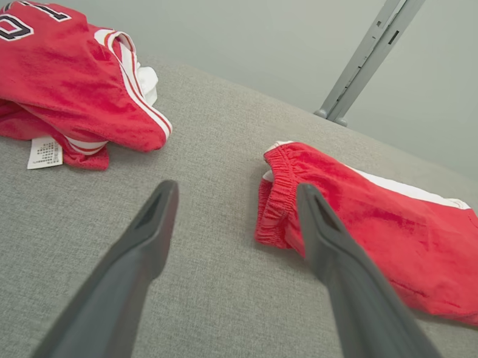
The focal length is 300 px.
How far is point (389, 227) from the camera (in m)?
0.27
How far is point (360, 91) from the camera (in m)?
0.84
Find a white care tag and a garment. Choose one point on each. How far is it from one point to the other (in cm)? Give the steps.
White care tag: at (46, 156), depth ≈ 23.0 cm
Garment: at (37, 80), depth ≈ 21.2 cm
Offset across the image ≈ 5.5 cm
Depth offset = 23.0 - 21.2 = 1.8 cm
Total distance = √(offset across the image² + depth offset²) = √(5.5² + 1.8²) = 5.8 cm
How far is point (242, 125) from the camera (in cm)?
36.8
